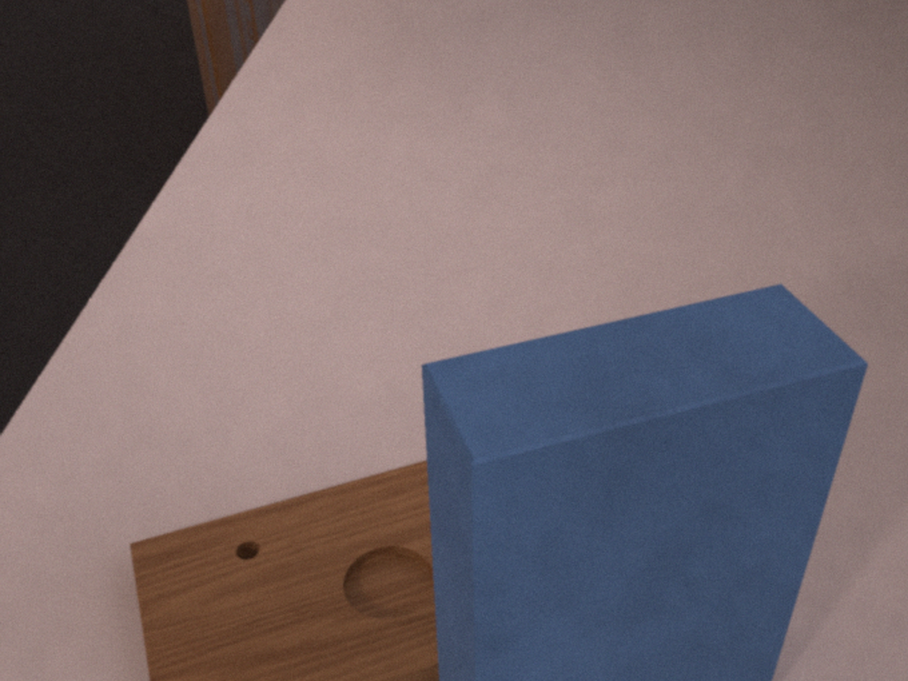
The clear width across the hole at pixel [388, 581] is 3.0 cm.
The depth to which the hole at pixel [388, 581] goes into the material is 0.5 cm.
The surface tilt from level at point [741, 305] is 0°.
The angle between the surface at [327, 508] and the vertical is 90°.
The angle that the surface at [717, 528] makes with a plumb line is 0°.
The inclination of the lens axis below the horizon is 37°.
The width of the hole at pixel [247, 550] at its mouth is 0.8 cm.
